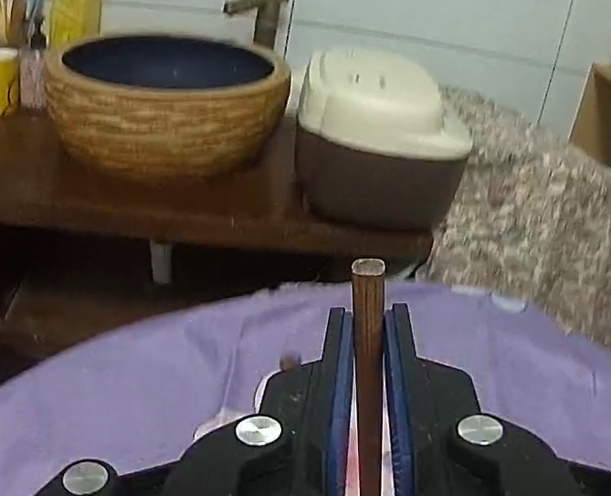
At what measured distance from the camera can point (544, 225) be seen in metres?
0.741

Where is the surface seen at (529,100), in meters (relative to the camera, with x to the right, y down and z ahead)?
(0.500, -0.325, 1.155)

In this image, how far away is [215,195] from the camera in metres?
0.761

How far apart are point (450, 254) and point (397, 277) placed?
0.269 feet

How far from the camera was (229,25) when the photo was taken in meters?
1.018

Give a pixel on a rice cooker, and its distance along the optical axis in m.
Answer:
(382, 139), 0.642 m

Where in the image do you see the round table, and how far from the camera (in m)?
[76, 427], 0.399 m

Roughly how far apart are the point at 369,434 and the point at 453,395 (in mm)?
42

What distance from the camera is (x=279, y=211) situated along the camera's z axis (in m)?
0.748

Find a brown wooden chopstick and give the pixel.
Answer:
(368, 445)

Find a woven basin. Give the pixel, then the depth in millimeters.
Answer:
(167,107), 662 millimeters

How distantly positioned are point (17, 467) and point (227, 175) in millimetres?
536

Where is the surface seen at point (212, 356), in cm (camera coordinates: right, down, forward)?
(-8.2, 9.6, 48.2)

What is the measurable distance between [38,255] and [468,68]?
958mm

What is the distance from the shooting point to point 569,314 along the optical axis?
0.834m

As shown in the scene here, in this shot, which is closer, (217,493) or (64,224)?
(217,493)

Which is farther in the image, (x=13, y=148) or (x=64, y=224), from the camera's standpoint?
(x=13, y=148)

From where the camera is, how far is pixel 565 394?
487 millimetres

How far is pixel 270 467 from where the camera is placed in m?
0.078

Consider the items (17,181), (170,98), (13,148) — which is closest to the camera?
(170,98)

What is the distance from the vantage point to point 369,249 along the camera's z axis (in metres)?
0.739
